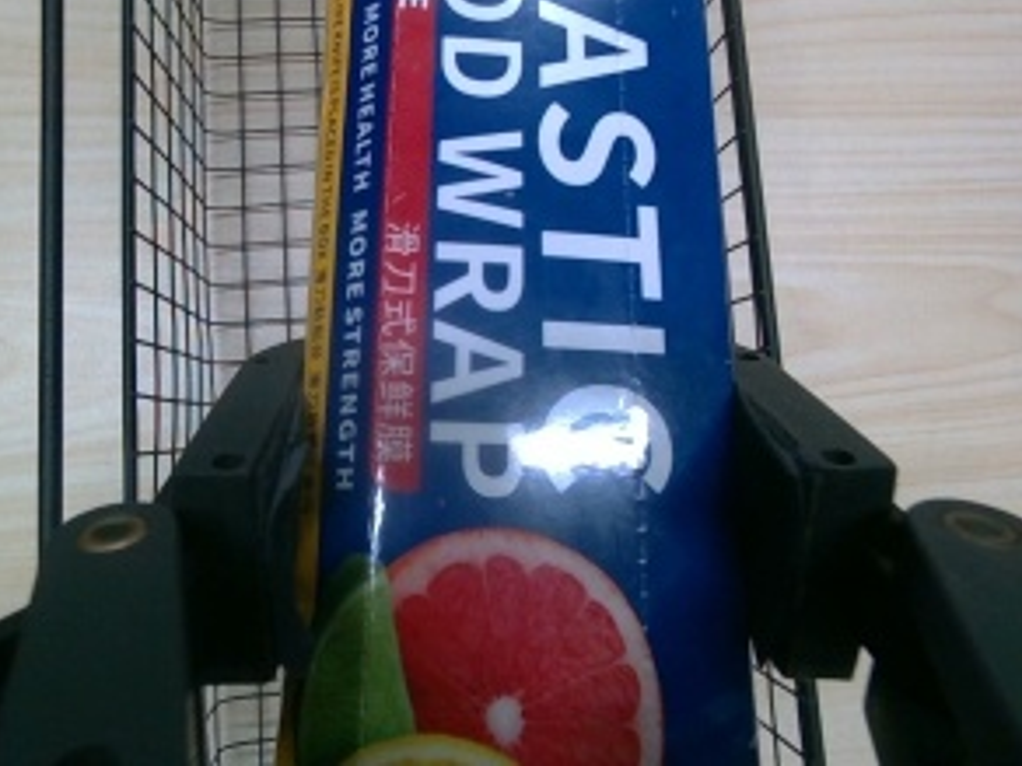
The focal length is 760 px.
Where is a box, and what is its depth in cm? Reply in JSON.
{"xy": [523, 589], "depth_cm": 7.7}
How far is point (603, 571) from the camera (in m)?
0.078
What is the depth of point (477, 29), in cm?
9.2
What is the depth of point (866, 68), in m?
0.270
